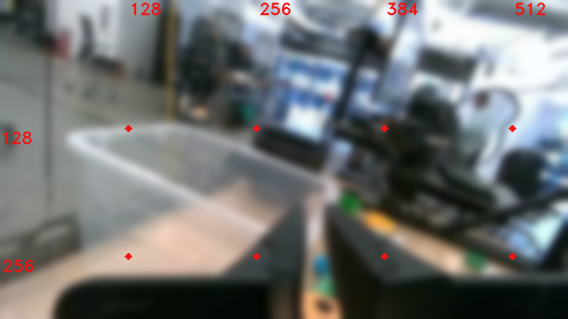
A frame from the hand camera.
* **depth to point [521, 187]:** 303 cm
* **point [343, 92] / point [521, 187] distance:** 296 cm
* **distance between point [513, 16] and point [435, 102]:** 418 cm
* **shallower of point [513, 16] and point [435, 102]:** point [435, 102]
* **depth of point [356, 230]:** 8 cm
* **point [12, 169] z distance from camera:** 195 cm
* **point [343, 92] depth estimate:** 121 cm
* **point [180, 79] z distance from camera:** 436 cm
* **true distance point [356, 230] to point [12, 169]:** 266 cm
